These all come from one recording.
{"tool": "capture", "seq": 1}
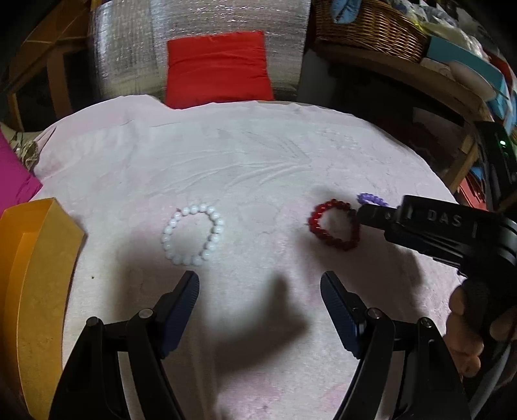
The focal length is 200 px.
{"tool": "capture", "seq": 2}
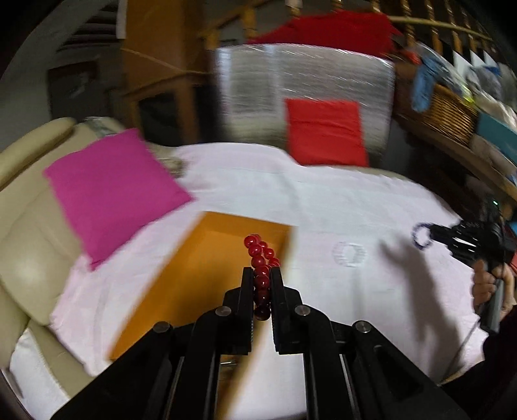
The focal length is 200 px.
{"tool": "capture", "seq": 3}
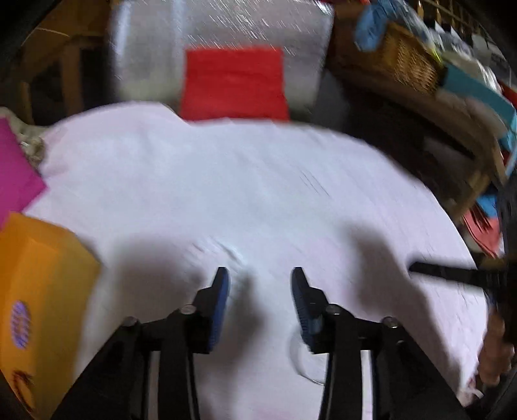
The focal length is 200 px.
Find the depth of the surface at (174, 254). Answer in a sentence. From where the picture was taken, the surface at (174, 254) is about 19.0cm away.
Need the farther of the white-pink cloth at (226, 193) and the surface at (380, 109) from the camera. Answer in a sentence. Comparing the white-pink cloth at (226, 193) with the surface at (380, 109), the object at greater depth is the surface at (380, 109).
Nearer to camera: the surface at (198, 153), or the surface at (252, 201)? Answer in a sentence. Of the surface at (198, 153) and the surface at (252, 201), nearest the camera position is the surface at (252, 201).
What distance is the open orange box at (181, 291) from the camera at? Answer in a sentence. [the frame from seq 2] Seen from the camera, the open orange box at (181, 291) lies at a depth of 34.0cm.
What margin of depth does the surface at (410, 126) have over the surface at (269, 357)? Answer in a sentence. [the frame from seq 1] Relative to the surface at (269, 357), the surface at (410, 126) is further back by 45.2cm.
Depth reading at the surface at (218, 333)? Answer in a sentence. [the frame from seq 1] In camera coordinates, the surface at (218, 333) has a depth of 12.7cm.
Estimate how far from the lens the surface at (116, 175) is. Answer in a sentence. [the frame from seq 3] The estimated depth of the surface at (116, 175) from the camera is 28.4cm.
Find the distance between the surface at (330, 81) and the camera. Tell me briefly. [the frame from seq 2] The depth of the surface at (330, 81) is 79.6cm.
